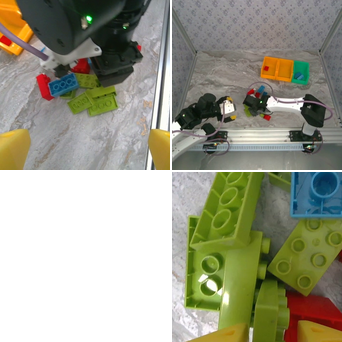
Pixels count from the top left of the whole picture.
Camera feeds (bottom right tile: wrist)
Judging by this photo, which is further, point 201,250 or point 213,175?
point 213,175

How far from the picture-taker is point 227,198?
0.109 metres

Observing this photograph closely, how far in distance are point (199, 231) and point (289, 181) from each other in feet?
0.208

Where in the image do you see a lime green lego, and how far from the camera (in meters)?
(269, 304), 0.077 meters

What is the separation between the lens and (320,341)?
67mm

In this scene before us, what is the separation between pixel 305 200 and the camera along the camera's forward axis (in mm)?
102

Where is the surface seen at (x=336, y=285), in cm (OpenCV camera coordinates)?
(5.9, 2.1, 13.3)

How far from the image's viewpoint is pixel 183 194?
138 millimetres

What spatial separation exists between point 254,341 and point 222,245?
47 millimetres

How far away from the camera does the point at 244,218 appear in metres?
0.092

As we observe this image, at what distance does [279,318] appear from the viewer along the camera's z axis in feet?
0.260

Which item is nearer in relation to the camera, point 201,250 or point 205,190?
point 201,250

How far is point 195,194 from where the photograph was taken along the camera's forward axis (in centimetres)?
13.7

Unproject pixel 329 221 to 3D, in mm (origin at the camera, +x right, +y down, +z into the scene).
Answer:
(44, -21, 110)

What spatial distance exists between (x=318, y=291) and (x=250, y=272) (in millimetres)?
59

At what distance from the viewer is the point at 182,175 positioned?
13.7 cm

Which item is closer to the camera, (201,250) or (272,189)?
(201,250)

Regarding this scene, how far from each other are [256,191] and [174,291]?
0.098 metres
